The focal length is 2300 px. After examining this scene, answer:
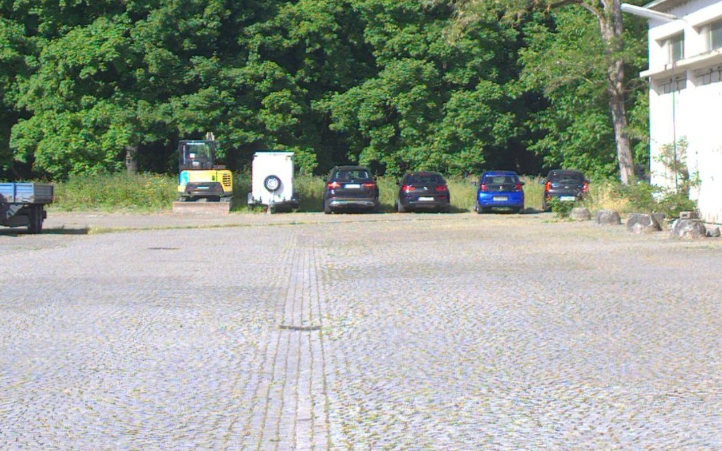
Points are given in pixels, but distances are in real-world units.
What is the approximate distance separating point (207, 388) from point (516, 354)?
3395 millimetres

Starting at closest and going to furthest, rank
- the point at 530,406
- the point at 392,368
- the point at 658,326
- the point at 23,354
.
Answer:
the point at 530,406
the point at 392,368
the point at 23,354
the point at 658,326

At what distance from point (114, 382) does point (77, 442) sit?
4.16 metres

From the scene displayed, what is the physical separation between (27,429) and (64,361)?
5.59 m

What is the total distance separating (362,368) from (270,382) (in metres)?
1.40

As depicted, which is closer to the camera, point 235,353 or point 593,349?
point 593,349

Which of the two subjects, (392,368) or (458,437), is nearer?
(458,437)

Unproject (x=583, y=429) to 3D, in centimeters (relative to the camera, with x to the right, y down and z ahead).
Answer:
(129, 118, 1348)

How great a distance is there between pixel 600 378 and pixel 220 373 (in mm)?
3353

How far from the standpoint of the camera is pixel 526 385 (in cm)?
1661

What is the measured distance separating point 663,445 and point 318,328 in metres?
12.3

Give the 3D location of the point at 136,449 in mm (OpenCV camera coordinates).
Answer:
(-1288, 1274, 13227)

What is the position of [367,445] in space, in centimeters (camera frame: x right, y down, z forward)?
(4, 125, 1322)

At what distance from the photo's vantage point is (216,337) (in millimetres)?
23055

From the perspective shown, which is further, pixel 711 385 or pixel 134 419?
pixel 711 385

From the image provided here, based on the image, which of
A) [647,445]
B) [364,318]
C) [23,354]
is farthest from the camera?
[364,318]

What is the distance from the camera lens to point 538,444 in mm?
12891

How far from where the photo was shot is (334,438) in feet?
45.2

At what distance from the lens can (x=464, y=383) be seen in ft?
56.0

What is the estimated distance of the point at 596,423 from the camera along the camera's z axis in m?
13.8

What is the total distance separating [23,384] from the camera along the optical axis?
57.2 feet

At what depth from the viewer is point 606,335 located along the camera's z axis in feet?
69.7

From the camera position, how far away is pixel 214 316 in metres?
26.3
